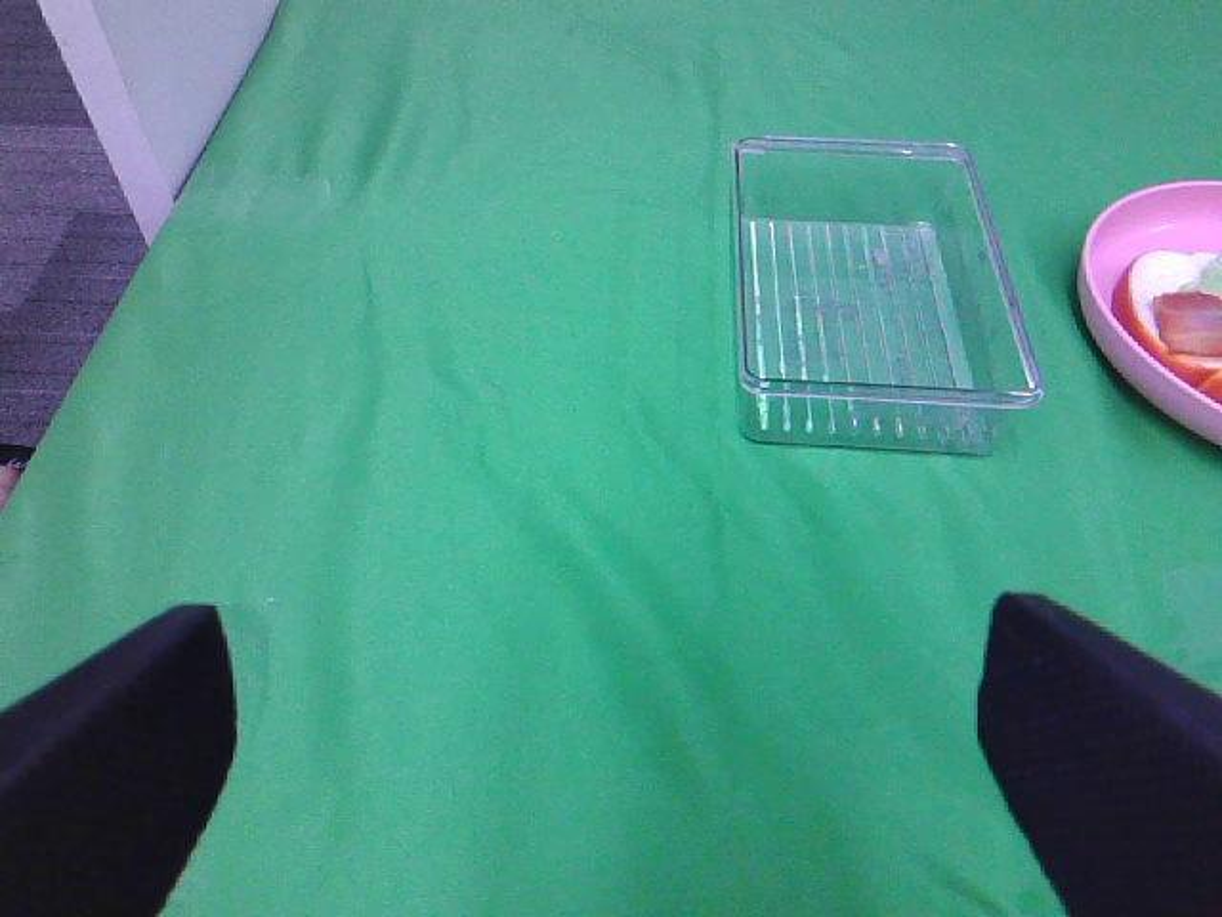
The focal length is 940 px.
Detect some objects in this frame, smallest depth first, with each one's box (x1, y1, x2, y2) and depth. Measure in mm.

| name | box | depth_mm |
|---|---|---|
| red and white food | [1113, 250, 1222, 403] | 490 |
| wire dish rack | [735, 139, 1041, 455] | 522 |
| pink bowl | [1077, 180, 1222, 445] | 552 |

